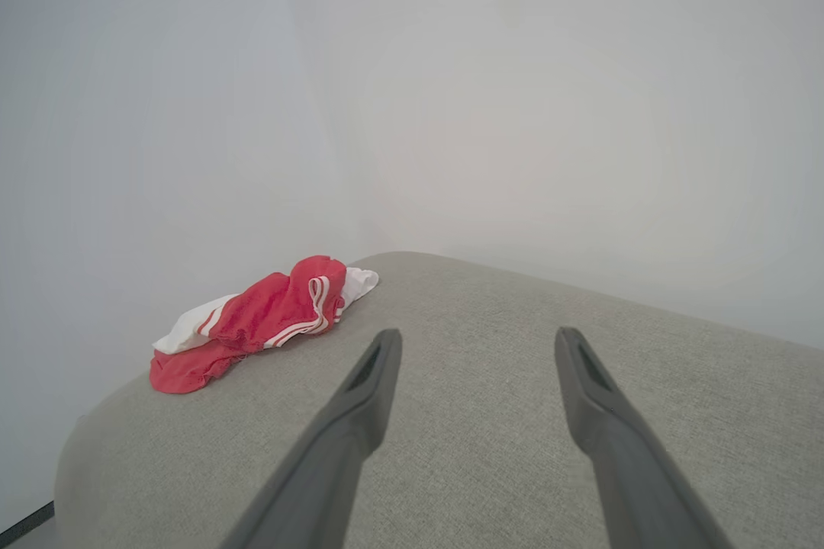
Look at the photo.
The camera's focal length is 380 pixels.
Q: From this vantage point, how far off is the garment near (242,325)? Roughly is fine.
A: ~39 cm.
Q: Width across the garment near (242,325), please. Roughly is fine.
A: ~7 cm.
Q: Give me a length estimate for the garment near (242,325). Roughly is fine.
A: ~27 cm.
